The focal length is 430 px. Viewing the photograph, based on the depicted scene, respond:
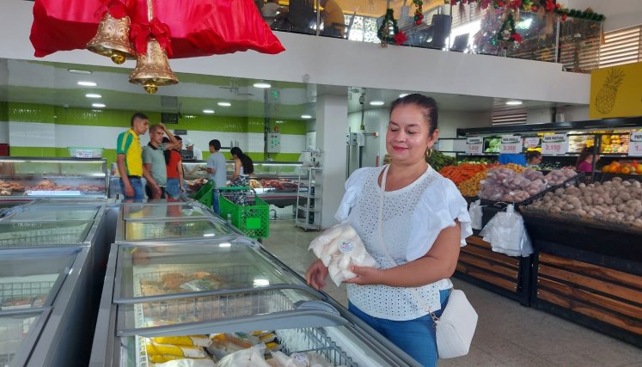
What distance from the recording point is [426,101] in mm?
1508

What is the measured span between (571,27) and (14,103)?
1321 centimetres

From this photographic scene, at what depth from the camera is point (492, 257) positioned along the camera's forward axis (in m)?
4.62

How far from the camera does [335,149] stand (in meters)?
8.04

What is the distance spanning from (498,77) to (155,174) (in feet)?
21.0

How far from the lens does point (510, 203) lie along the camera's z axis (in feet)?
14.3

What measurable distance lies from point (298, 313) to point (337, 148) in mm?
6864

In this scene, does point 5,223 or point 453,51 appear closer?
point 5,223

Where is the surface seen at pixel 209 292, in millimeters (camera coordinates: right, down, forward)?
(-372, 363, 1432)

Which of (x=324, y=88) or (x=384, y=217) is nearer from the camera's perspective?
(x=384, y=217)

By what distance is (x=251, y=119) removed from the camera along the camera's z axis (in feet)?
43.6

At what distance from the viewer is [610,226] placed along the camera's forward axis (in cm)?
344

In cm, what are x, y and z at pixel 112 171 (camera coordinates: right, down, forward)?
(-415, -24, 854)

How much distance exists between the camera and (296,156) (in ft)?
46.3

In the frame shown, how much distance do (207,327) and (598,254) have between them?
11.7 ft

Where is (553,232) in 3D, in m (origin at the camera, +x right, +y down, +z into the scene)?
(2.12, 0.45, 3.93)

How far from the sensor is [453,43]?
7.91 meters

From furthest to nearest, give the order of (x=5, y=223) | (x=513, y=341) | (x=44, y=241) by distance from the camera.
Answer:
(x=513, y=341) > (x=5, y=223) > (x=44, y=241)

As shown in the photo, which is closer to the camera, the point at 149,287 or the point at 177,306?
the point at 177,306

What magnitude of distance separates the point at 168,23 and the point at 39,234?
1.44 metres

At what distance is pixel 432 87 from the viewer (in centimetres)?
770

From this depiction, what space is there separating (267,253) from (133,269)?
1.96 ft

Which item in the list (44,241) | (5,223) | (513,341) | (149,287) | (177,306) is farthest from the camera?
(513,341)
